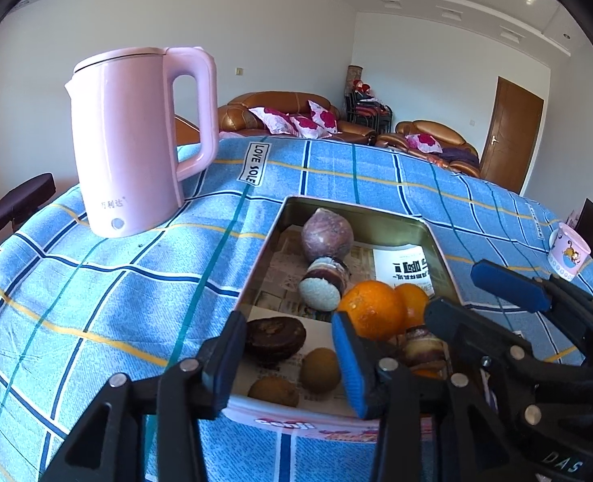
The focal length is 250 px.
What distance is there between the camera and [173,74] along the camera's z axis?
206mm

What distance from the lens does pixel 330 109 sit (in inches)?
124.03

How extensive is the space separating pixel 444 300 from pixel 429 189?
34.0 cm

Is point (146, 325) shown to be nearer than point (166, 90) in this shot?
Yes

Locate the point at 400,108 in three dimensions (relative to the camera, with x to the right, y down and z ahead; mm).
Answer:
(1783, -2266, 3509)

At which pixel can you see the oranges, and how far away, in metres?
(371, 310), 0.146 metres

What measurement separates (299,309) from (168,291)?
0.106m

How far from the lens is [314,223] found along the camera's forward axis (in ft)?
0.684

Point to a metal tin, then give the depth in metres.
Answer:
(380, 215), 0.243 metres

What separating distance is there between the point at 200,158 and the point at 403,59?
4.517m

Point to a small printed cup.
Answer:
(568, 254)

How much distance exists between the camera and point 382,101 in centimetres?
362.8

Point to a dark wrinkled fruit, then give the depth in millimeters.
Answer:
(275, 338), 133 millimeters

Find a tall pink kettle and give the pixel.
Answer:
(133,140)

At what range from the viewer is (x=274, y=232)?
202mm

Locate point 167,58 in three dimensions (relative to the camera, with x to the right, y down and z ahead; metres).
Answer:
(-0.137, -0.203, 0.187)

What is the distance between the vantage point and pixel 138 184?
0.229 m

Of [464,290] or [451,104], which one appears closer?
[464,290]

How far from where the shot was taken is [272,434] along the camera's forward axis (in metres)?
0.108

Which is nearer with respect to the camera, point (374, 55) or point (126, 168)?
point (126, 168)

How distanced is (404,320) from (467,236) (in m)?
0.260

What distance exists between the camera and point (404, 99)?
11.141 feet

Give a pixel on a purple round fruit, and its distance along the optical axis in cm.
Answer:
(326, 233), 20.2 cm
